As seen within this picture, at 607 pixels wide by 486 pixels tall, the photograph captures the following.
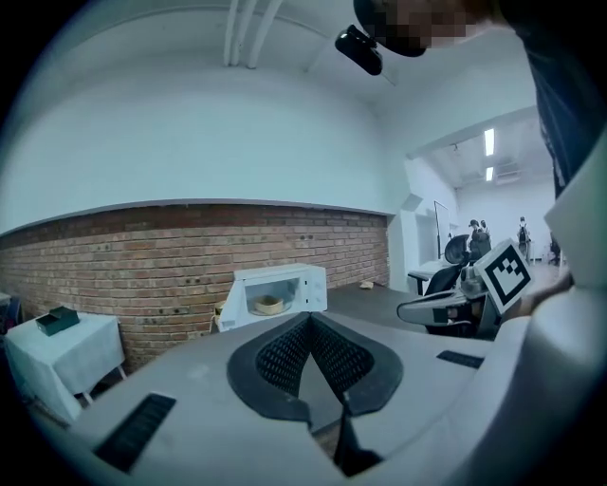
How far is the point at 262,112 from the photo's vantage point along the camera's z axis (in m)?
0.80

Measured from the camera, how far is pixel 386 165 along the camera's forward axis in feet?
4.70

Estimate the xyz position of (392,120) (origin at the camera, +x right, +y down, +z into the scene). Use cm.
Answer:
(108.6, -151.4, 130.1)

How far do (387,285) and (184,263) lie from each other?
190.1 cm

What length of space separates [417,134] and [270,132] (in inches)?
60.78

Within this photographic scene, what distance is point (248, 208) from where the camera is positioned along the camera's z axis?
87.9 cm

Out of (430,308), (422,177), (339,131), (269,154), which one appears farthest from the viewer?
(422,177)

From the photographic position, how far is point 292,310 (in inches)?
27.21

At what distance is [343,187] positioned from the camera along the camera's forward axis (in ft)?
3.57

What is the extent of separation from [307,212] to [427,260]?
2.00 metres

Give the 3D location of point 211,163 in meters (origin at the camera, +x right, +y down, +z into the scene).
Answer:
(-0.526, -0.435, 0.663)

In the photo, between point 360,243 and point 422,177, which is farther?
point 422,177

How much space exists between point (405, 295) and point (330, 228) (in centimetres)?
75.1

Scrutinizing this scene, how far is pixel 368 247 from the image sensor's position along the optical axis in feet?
4.51

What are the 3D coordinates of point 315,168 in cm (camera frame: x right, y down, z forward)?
(7.2, -52.7, 97.2)

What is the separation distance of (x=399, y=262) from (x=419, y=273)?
24.8 cm

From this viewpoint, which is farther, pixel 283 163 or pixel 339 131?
pixel 339 131

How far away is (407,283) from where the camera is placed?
4.418 feet

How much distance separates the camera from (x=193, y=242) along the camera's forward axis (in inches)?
28.33

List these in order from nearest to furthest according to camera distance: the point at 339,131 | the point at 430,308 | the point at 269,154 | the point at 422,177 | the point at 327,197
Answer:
1. the point at 430,308
2. the point at 269,154
3. the point at 327,197
4. the point at 339,131
5. the point at 422,177

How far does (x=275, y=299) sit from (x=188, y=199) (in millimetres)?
729

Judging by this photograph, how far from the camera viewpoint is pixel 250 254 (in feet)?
2.87

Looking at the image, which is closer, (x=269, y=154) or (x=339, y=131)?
(x=269, y=154)
